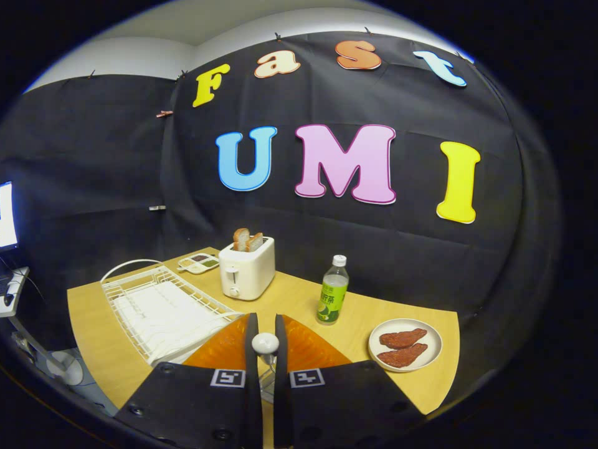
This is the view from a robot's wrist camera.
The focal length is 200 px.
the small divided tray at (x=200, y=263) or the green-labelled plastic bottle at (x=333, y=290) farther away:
the small divided tray
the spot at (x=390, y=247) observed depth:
0.629 m
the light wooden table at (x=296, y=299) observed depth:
0.571 m
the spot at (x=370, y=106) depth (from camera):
0.549 m
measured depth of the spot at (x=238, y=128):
0.749 m
